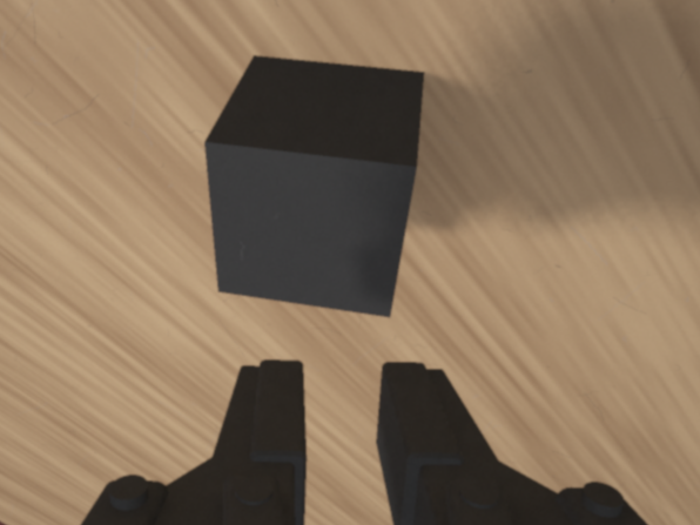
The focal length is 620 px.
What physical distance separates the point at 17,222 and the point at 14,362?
89 mm

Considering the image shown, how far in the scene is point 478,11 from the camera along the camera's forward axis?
0.481 ft

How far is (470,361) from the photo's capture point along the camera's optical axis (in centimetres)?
22.7

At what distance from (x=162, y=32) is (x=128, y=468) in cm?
24.1

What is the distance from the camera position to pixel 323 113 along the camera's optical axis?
0.455 feet

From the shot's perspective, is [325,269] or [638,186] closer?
[325,269]

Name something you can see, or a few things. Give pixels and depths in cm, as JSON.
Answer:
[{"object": "block", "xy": [314, 182], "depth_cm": 13.0}]

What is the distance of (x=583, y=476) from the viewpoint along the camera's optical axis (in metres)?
0.265

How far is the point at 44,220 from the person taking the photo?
0.207m

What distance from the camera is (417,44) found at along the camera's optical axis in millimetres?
153

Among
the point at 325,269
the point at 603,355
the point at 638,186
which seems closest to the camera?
the point at 325,269

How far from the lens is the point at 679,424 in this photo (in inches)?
9.26

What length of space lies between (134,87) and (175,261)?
0.213 feet

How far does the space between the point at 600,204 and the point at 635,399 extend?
0.291ft

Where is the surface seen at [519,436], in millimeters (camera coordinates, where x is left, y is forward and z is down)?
(-67, 253, 69)

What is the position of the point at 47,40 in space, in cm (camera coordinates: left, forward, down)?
(8.3, 16.2, -6.1)

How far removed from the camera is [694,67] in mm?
151
